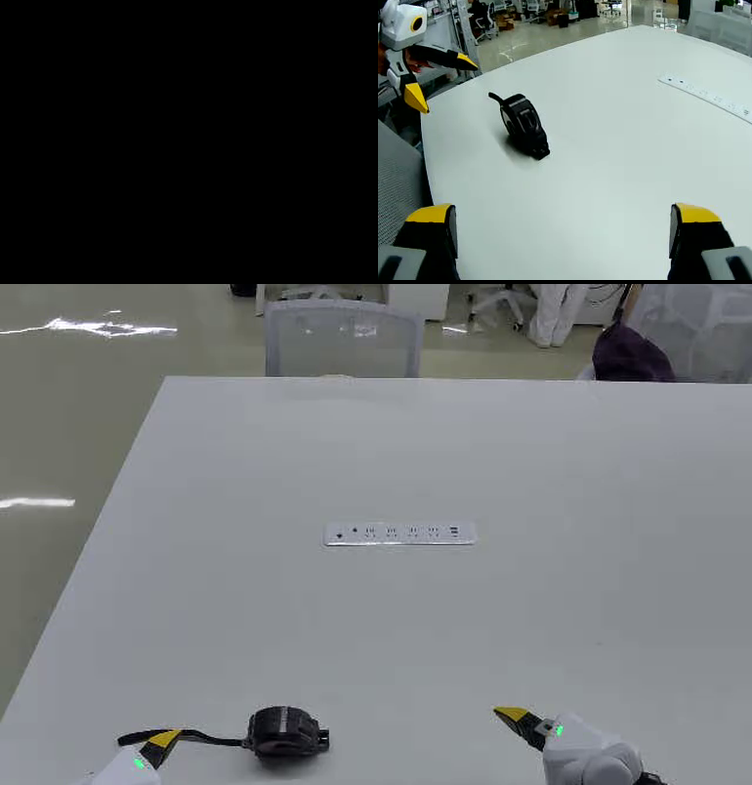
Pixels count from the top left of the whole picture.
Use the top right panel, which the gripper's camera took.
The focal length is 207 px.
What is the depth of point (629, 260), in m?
0.180
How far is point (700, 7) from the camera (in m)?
3.764
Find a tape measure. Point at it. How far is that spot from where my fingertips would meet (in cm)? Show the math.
Where the fingertips would meet: at (571, 204), depth ≈ 12.5 cm
Tape measure: at (524, 127), depth ≈ 31.5 cm
Ahead = object depth - fingertip depth = 31.5 - 12.5 = 19.0 cm
Right of the fingertips ≈ -6.7 cm
Down from the fingertips ≈ -3.5 cm
Straight-line distance = √(ahead² + right² + down²) = √(19.0² + (-6.7)² + (-3.5)²) = 20.4 cm
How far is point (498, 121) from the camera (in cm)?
42.9
